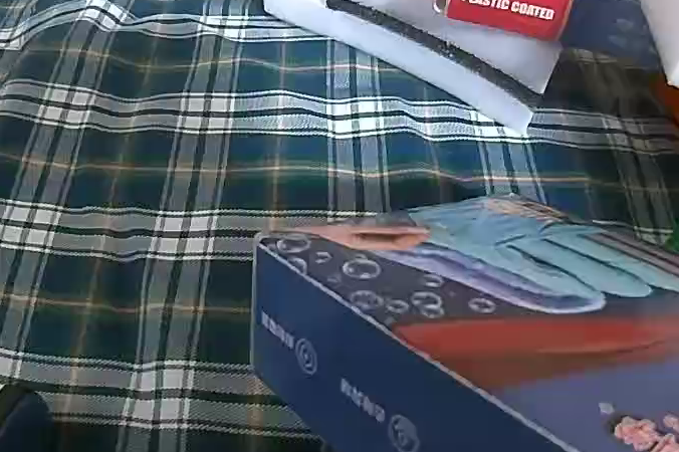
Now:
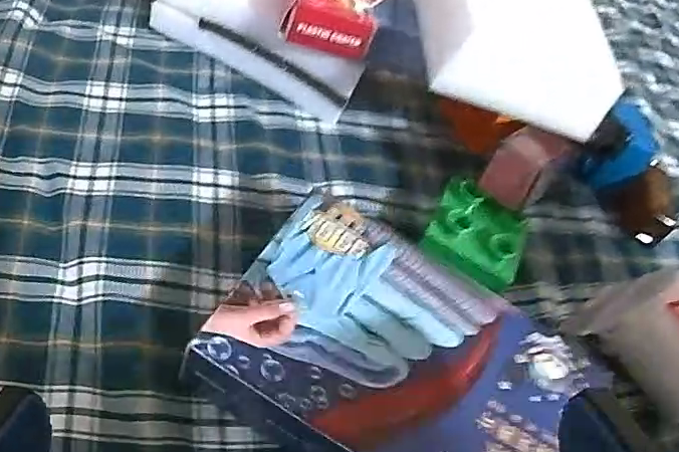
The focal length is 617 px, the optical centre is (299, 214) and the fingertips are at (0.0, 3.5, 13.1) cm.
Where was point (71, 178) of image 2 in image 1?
[155, 235]
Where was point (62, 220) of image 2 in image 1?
[139, 300]
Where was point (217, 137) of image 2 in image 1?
[362, 160]
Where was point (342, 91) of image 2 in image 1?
[531, 83]
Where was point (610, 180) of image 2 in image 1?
out of view
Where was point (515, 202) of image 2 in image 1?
out of view
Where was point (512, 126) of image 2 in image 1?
out of view
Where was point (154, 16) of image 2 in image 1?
out of view
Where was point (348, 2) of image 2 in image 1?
out of view
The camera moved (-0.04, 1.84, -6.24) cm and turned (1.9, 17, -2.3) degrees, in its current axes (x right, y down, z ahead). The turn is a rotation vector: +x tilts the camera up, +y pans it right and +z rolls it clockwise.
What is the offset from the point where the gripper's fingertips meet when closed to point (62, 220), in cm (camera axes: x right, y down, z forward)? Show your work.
Same point in image 1: (139, 300)
Lens distortion: small
Corrected for the turn = (139, 300) rotated by (-1.9, -17, 2.3) degrees = (-86, 323)
Disparity in x = -86 - 62 = -148 px
Pixels from centre = -86 - 299 = -385 px
Depth = (focal length * move right - pixels from centre * move ahead) / disparity = (617 * (-0.04) - (-385) * (-6.24)) / (-148) = (-24.68 - 2402.4) / (-148) = -2427.08 / (-148) = 16.4 cm
Right of the camera: about -6.6 cm
Down from the camera: about 0.2 cm
Offset = (right, down, depth) - fingertips = (-6.6, 0.2, 16.4) - (0.0, 3.5, 13.1) = (-6.6, -3.3, 3.3) cm
Would the fingertips close on that exact spot? no
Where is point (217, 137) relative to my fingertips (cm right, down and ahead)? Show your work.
Same point in image 1: (362, 160)
Lens distortion: small
Corrected for the turn = (362, 160) rotated by (-1.9, -17, 2.3) degrees = (179, 179)
Disparity in y = 179 - 137 = 42 px
Pixels from centre = 179 - 214 = -35 px
Depth = (focal length * move down - pixels from centre * move ahead) / disparity = (617 * 1.84 - (-35) * (-6.24)) / 42 = (1135.28 - 218.4) / 42 = 916.88 / 42 = 21.8 cm
Right of the camera = (x - centre x) * depth / focal length = (217 - 299) * 21.8 / 617 = -2.9 cm
Down from the camera = (y - centre y) * depth / focal length = (137 - 214) * 21.8 / 617 = -2.7 cm
Offset = (right, down, depth) - fingertips = (-2.9, -2.7, 21.8) - (0.0, 3.5, 13.1) = (-2.9, -6.2, 8.7) cm
Would the fingertips close on that exact spot? no
